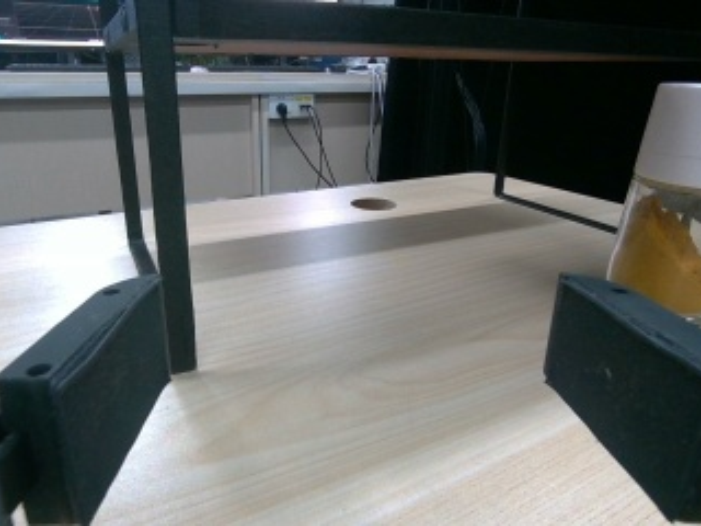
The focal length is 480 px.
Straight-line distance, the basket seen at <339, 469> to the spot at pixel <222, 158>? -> not in view
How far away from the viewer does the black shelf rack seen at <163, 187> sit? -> 139 millimeters
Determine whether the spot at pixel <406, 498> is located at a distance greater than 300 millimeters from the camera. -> no
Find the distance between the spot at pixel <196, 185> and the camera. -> 1403 millimeters
